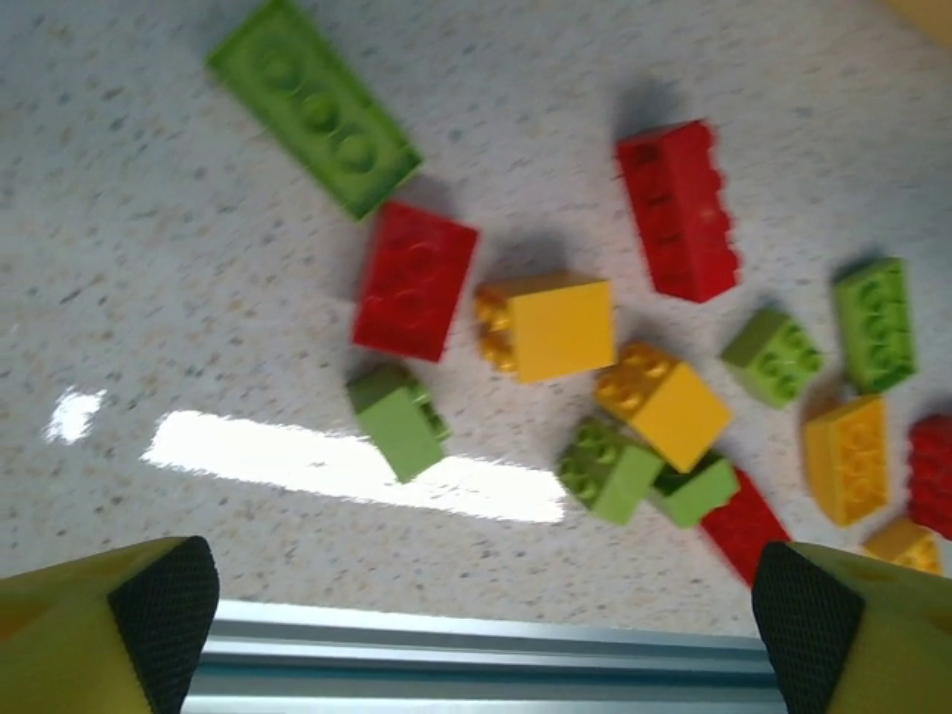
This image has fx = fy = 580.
Q: In image coordinates where y increases downward, which object has the bigger y value: the green lego seen at (275, 63) or the red lego seen at (421, 252)?
A: the red lego
Q: Suppose a pointer is wrongly resting on the green lego seen at (275, 63) instead of the red lego seen at (421, 252). To fix it, should it slide left or right in the picture?
A: right
Q: Would pushing the green lego seen at (275, 63) to the left, as seen from the camera, move it toward the red lego seen at (421, 252)?
A: no
Q: A curtain is raised over the photo from its bottom edge. Which of the green lego seen at (275, 63) or the light green brick seen at (397, 417) gets covered first?
A: the light green brick
Q: Does a band rising from the image's bottom edge touch the red lego seen at (421, 252) before it touches the light green brick seen at (397, 417)?
A: no
